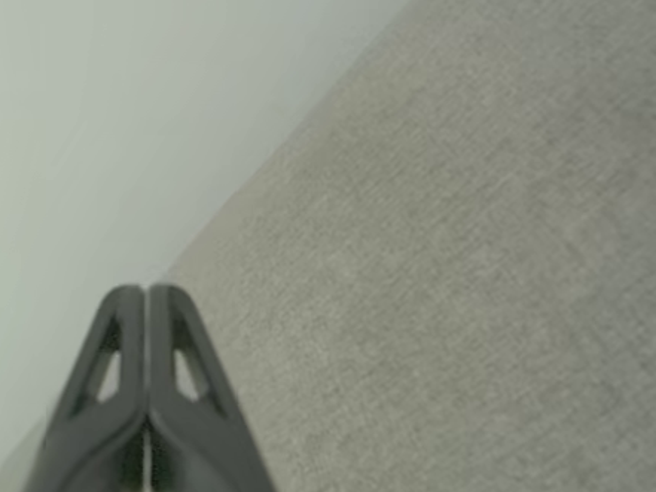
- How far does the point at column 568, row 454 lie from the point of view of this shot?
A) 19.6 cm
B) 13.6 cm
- A
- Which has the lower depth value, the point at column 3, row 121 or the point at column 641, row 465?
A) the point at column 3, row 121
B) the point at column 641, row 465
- B
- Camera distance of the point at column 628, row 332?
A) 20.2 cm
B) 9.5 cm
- A
